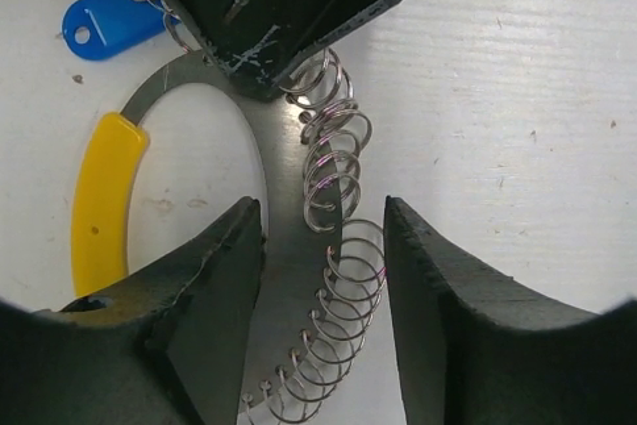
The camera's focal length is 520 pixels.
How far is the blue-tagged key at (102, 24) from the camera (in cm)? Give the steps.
Real size ≈ 3.1 cm
Edges: (67, 42), (146, 2)
Size in pixels = sqrt((146 - 67)^2 + (42 - 2)^2) = 89 px
Distance from the camera = focal length * real size / size in pixels = 520 * 3.1 / 89 = 18.1 cm
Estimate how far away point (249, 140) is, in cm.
18.3
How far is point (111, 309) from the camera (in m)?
0.068
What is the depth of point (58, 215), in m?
0.185
